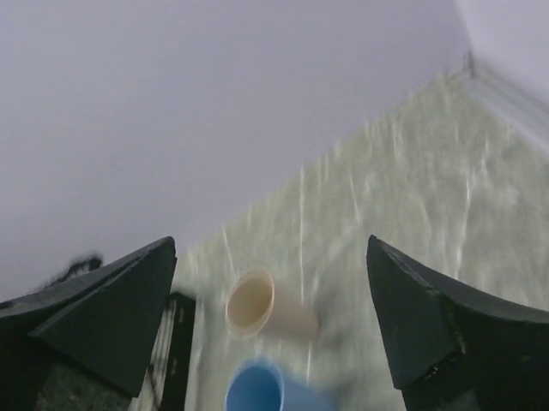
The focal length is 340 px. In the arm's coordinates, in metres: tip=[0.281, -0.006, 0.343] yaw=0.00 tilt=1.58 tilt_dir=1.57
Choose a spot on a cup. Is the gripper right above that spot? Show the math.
Cup: pixel (260, 306)
Going straight down, the gripper lands at: (477, 384)
Offset right in the picture ~ -0.235 m
Offset up in the picture ~ 0.119 m
Picture right, in the arm's axes = (cos(yaw), sin(yaw)) = (cos(0.00), sin(0.00)) = (1.000, 0.000)
Picture up, in the arm's axes = (-sin(yaw), cos(yaw)) = (0.000, 1.000)
Move = offset right * picture right + offset up * picture up = -0.235 * (1.000, 0.000) + 0.119 * (0.000, 1.000) = (-0.235, 0.119) m
Goal = tip + move = (0.281, -0.006) + (-0.235, 0.119) = (0.046, 0.113) m
Length of the move = sqrt((-0.235)**2 + 0.119**2) = 0.263 m
Lined up (within 0.02 m)? 0.263 >= 0.02, so no
